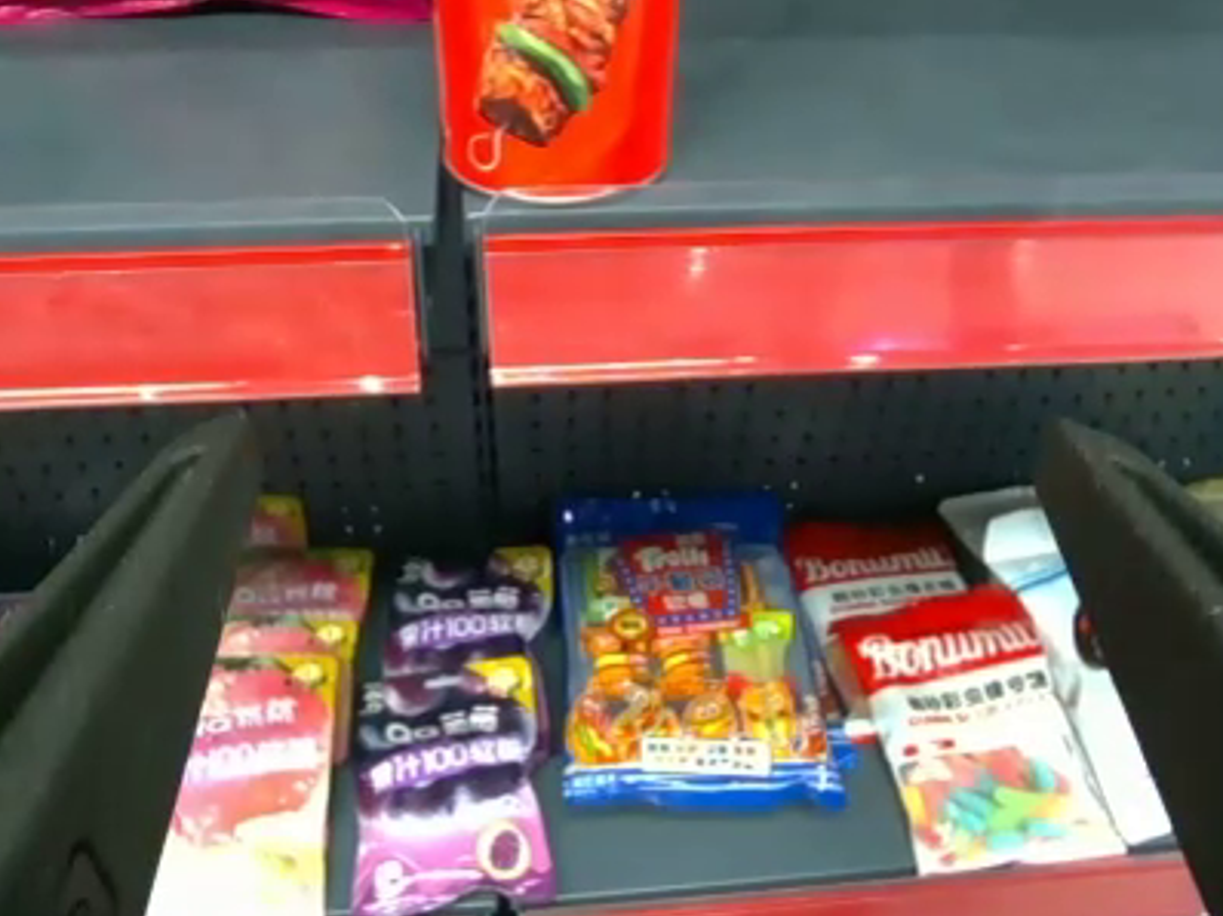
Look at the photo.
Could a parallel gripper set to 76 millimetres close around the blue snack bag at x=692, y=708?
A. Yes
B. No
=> B. No
